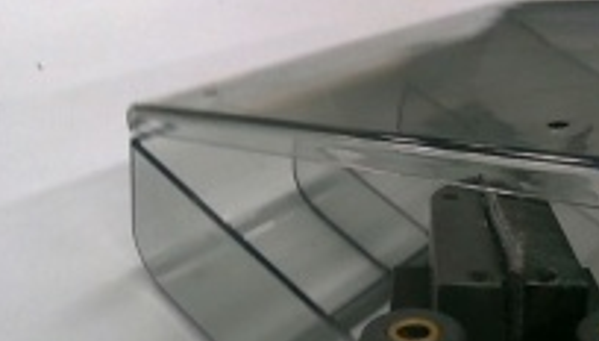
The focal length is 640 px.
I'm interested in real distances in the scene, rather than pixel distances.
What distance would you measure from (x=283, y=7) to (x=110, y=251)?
7.25 inches

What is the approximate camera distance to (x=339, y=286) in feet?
0.658

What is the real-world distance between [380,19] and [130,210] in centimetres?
19.6

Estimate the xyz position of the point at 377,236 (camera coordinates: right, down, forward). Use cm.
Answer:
(2.7, 2.3, 22.0)

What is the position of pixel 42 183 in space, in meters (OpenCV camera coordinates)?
(-0.078, 0.005, 0.215)

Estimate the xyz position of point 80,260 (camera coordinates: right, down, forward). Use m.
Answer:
(-0.061, 0.026, 0.194)

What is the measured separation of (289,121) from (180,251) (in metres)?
0.066

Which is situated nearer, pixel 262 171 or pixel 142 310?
pixel 142 310

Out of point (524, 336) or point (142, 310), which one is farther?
point (142, 310)

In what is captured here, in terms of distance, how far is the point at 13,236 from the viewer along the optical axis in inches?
7.73

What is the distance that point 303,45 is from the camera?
0.313 m

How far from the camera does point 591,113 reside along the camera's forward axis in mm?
135

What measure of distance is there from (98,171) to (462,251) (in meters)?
0.164

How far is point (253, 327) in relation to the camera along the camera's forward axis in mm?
174

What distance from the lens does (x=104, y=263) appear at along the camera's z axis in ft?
0.637

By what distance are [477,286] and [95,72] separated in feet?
0.723

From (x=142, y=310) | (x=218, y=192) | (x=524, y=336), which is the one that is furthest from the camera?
(x=218, y=192)

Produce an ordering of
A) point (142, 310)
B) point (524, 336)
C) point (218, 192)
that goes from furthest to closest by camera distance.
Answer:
point (218, 192)
point (142, 310)
point (524, 336)

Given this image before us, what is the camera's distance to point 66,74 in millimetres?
260

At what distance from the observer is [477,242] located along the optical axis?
86 millimetres

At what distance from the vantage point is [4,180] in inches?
8.37
